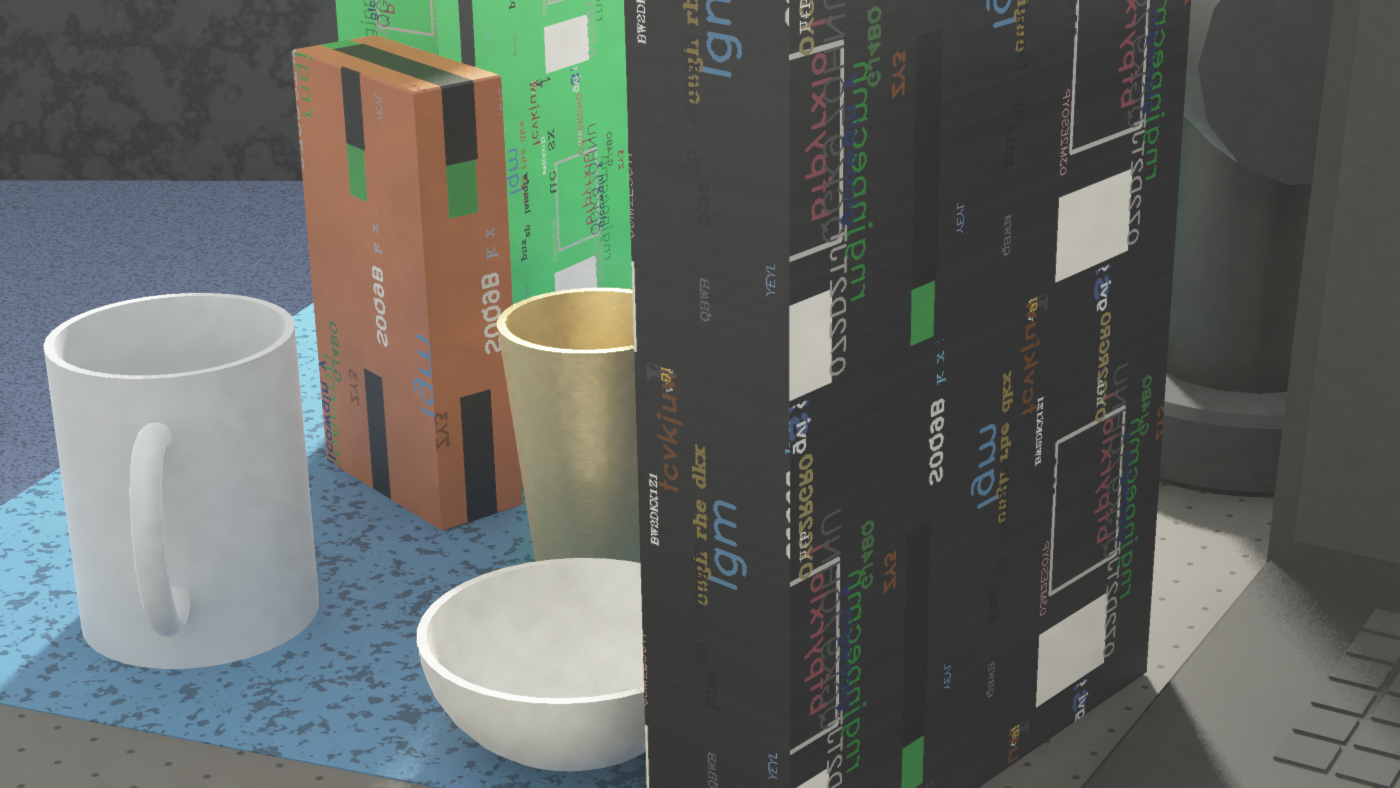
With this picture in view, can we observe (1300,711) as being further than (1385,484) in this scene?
No

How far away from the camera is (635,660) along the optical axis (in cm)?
74.7

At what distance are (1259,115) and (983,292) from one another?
0.837 feet

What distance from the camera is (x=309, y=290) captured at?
331.9cm

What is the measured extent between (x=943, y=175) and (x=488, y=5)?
0.375 m

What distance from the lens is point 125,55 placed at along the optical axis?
12.418ft

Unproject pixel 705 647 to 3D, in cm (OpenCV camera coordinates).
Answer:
(0.2, 7.0, 62.1)

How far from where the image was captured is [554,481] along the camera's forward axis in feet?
2.602

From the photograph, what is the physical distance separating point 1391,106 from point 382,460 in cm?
40.3

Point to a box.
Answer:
(410, 273)

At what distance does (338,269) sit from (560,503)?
0.153 metres

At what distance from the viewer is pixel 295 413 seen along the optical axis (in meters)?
0.774

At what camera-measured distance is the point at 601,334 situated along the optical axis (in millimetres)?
830

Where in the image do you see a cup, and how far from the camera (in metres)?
[575, 420], 0.778 metres

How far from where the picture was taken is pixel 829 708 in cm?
61.9

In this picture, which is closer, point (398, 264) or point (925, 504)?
point (925, 504)

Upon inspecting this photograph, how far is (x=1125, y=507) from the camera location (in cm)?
71.7

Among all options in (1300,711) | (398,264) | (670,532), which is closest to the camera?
(670,532)

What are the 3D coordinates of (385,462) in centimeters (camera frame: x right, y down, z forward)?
(-12.5, 2.7, 89.1)
